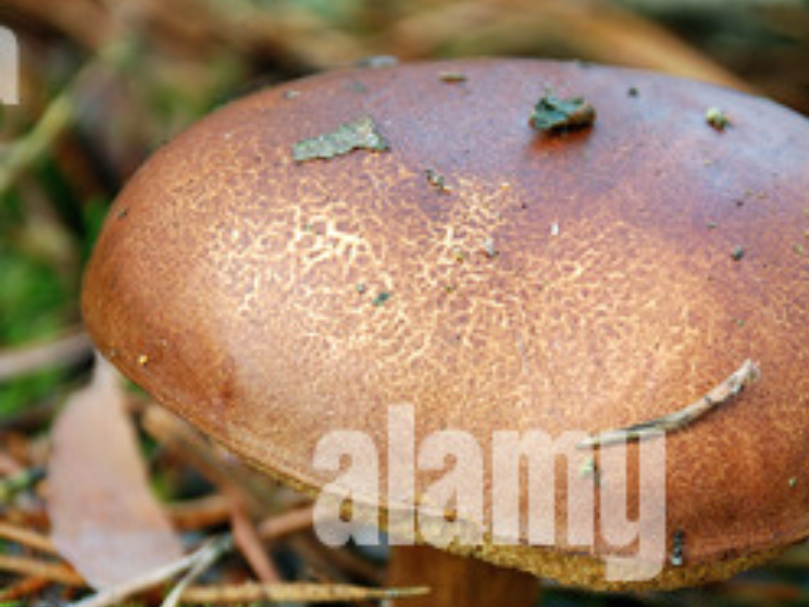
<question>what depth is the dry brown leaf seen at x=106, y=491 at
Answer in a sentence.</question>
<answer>I'd estimate 7.2 inches.</answer>
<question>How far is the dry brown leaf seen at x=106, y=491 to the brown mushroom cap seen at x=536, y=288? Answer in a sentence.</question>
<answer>It comes to 2.5 inches.</answer>
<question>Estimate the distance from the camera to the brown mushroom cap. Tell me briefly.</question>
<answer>5.6 inches, roughly.</answer>
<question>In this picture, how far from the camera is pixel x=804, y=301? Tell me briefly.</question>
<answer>Around 5.8 inches.</answer>
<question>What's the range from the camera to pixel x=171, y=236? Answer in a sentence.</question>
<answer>The camera is 5.9 inches from pixel x=171, y=236.</answer>
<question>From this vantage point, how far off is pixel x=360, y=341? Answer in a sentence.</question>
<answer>Pixel x=360, y=341 sits about 5.5 inches away.</answer>
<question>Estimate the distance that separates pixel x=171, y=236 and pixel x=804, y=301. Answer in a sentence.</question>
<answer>It's about 2.2 inches.</answer>
